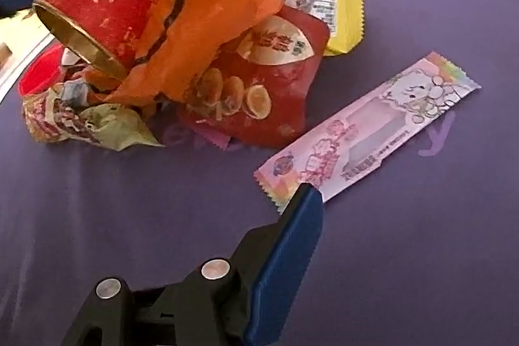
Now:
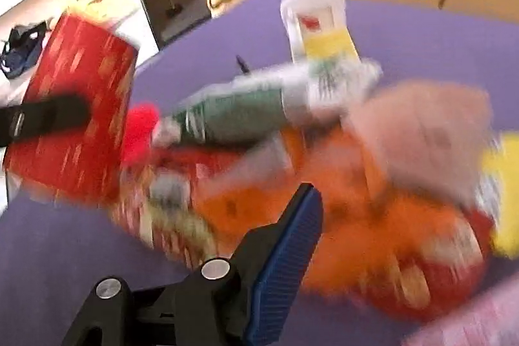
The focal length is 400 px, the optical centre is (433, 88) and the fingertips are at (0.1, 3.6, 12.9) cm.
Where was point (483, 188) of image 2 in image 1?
[317, 3]
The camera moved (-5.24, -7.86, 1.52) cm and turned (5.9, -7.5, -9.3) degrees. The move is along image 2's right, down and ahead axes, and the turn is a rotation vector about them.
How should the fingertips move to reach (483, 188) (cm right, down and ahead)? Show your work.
Match in image 1: (317, 3)
Lens distortion: small
With the camera's turn undone = (317, 3) rotated by (-5.9, 7.5, 9.3) degrees = (385, 34)
Disparity in y = 34 - 188 = -154 px
Pixels from centre = 34 - 88 = -54 px
Depth = (focal length × move down - pixels from centre × move ahead) / disparity = (400 × (-7.86) - (-54) × 1.52) / (-154) = (-3144 - (-82.08)) / (-154) = -3061.92 / (-154) = 19.9 cm
Right of the camera ≈ 2.6 cm
Down from the camera ≈ 5.1 cm
Offset = (right, down, depth) - fingertips = (2.6, 5.1, 19.9) - (0.1, 3.6, 12.9) = (2.5, 1.5, 7.0) cm
If I closed now, would that point be between the fingertips? no
